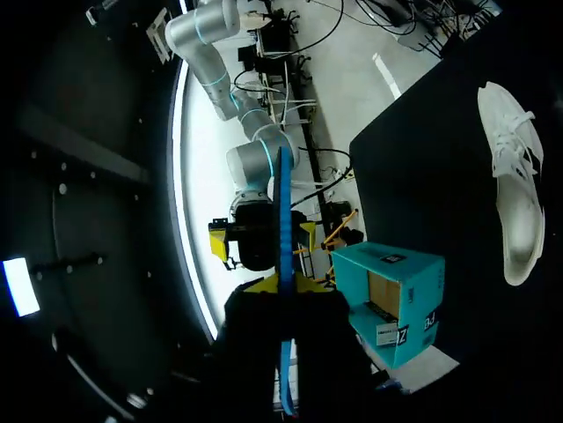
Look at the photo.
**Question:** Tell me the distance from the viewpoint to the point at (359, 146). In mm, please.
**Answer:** Looking through the camera, the point at (359, 146) is about 624 mm away.

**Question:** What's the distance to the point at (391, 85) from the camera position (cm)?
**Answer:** The estimated depth of the point at (391, 85) from the camera is 107.6 cm.

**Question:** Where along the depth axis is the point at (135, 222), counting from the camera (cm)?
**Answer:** From the lens, the point at (135, 222) is about 242.9 cm away.

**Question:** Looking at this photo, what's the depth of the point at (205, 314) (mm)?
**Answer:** The point at (205, 314) is at a depth of 2643 mm.

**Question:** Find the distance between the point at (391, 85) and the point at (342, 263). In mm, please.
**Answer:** Going straight from the point at (391, 85) to the point at (342, 263) covers 1421 mm.

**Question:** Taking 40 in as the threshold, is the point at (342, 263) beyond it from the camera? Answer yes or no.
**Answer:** no

